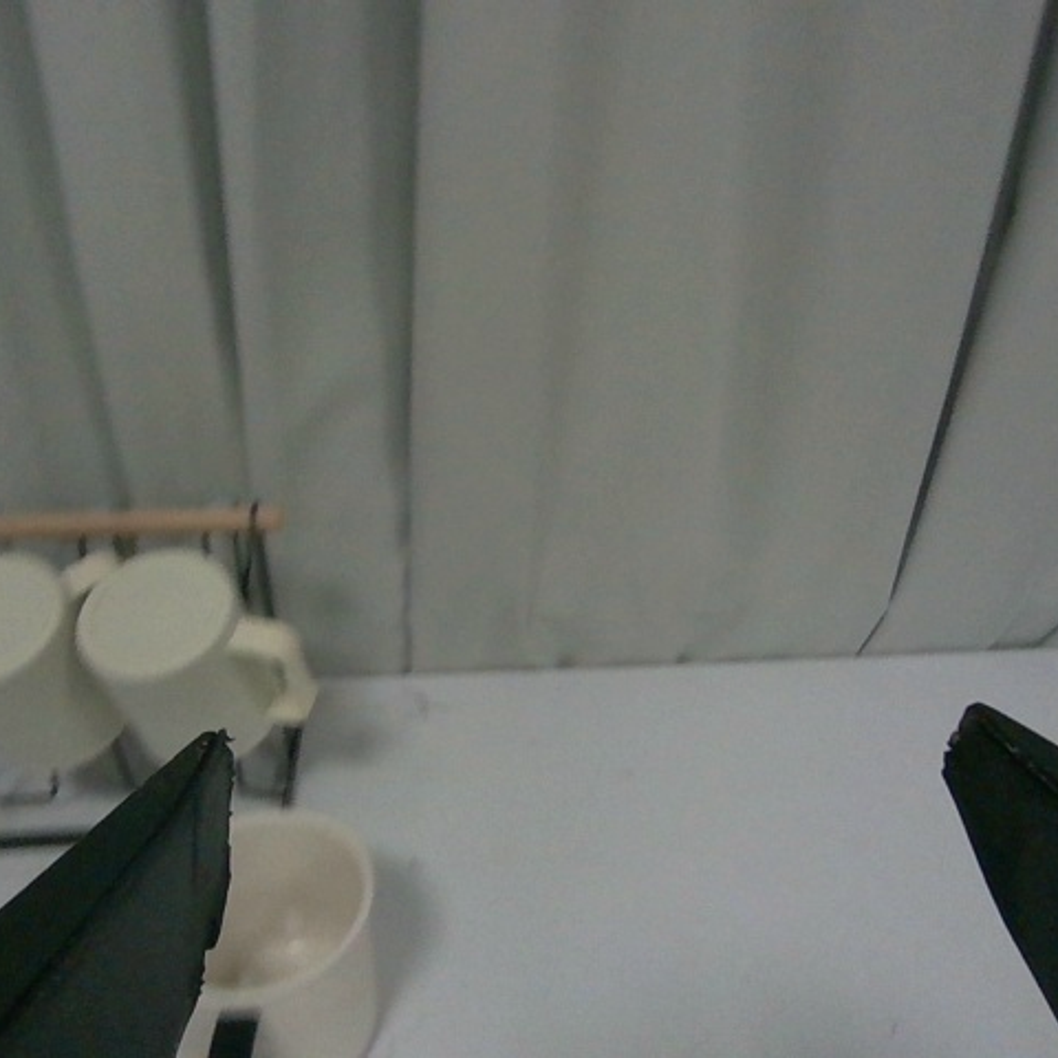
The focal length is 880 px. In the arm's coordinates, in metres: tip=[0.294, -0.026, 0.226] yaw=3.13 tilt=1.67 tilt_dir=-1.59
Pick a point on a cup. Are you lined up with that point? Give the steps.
Cup: pixel (305, 924)
Spot straight below the gripper: below the image
Error right in the image ~ -0.101 m
Error up in the image ~ 0.242 m
Image right, in the arm's axes = (cos(yaw), sin(yaw)) = (cos(3.13), sin(3.13)) = (-1.000, 0.012)
Image up, in the arm's axes = (-sin(yaw), cos(yaw)) = (-0.012, -1.000)
Move = error right * image right + error up * image up = -0.101 * (-1.000, 0.012) + 0.242 * (-0.012, -1.000) = (0.098, -0.243) m
New position = tip + move = (0.294, -0.026) + (0.098, -0.243) = (0.392, -0.269) m
Length of the move = sqrt(0.098**2 + (-0.243)**2) = 0.262 m
Lined up (within 0.02 m)? 0.262 >= 0.02, so no
